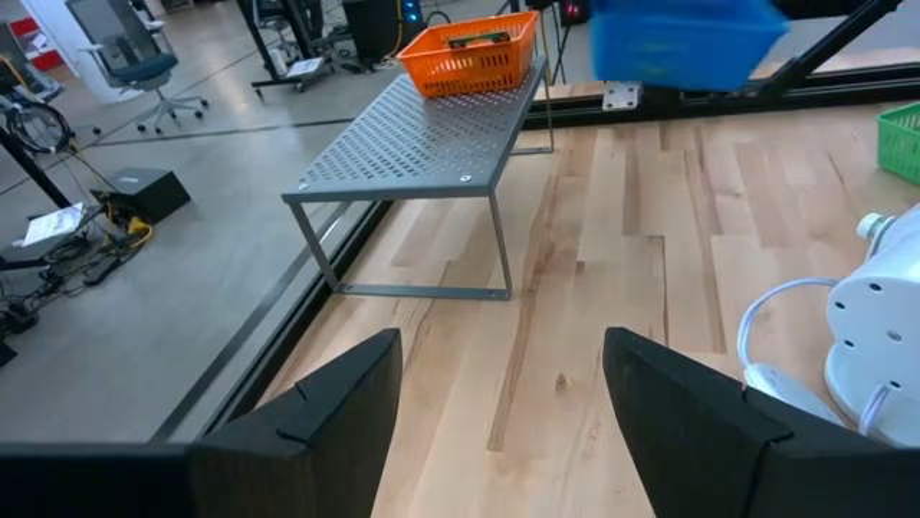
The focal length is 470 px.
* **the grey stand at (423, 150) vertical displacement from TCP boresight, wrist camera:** Up: 0.1 inches.
